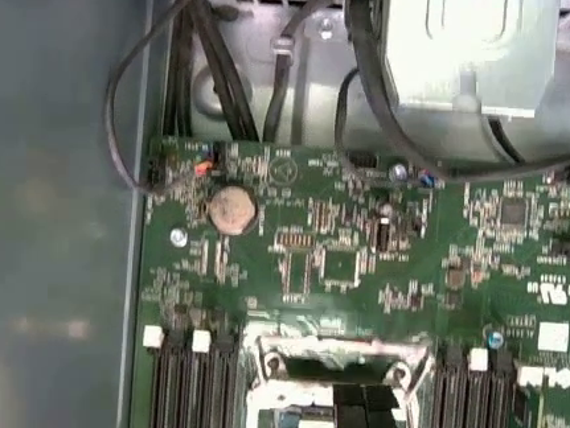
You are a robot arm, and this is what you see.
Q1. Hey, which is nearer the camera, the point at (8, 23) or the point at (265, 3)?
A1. The point at (8, 23)

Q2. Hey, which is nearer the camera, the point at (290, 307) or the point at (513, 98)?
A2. The point at (513, 98)

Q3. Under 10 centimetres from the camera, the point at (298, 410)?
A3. No

